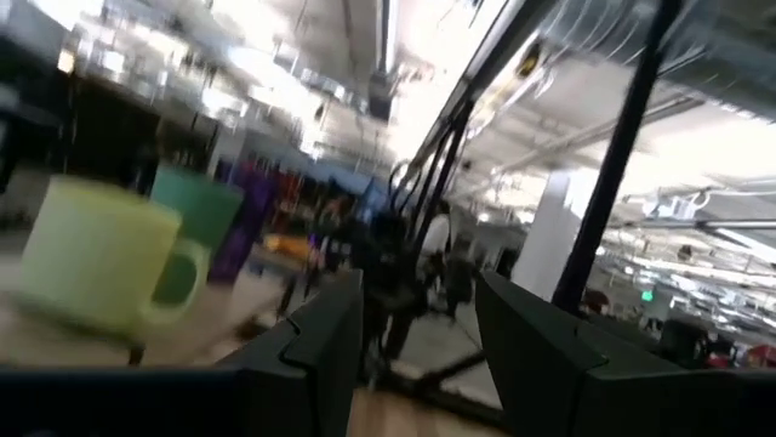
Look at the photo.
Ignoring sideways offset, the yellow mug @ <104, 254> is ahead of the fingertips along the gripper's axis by 5.4 in.
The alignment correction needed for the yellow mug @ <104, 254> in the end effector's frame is 7.9 in left and 2.1 in down.
